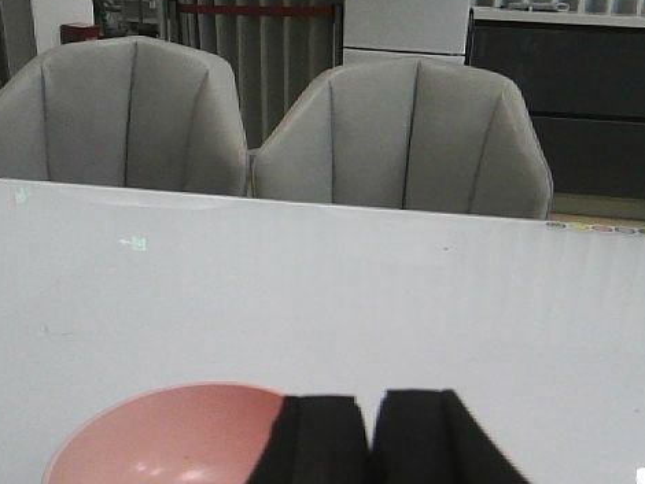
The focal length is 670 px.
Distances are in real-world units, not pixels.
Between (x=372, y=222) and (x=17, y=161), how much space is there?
2.233 feet

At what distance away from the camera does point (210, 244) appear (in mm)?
747

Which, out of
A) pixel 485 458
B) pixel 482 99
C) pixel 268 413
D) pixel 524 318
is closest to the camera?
pixel 485 458

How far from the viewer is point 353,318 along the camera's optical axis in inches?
23.22

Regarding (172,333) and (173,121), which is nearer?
(172,333)

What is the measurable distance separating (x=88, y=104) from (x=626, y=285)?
941mm

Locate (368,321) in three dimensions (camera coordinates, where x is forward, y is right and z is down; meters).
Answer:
(0.585, 0.040, 0.069)

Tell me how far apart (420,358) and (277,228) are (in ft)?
1.07

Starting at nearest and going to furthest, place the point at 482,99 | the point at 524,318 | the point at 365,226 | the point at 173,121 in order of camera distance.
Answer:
the point at 524,318 → the point at 365,226 → the point at 482,99 → the point at 173,121

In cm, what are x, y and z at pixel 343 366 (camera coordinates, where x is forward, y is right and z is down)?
(51.4, 1.6, 9.6)

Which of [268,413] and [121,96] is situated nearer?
[268,413]

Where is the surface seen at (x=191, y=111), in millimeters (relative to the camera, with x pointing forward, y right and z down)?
(1170, -222, -221)

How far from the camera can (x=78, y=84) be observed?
3.970 feet

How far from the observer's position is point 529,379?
0.51 metres

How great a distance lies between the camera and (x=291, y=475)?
8.8 centimetres

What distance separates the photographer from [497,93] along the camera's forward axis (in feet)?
3.58

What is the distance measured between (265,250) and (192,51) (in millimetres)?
614

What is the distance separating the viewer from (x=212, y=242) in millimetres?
756

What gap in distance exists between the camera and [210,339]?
55.0cm

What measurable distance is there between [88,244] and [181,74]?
0.53 meters

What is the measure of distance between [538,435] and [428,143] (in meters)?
0.76

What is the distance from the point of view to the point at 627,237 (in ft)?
2.64

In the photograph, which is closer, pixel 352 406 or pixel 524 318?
pixel 352 406
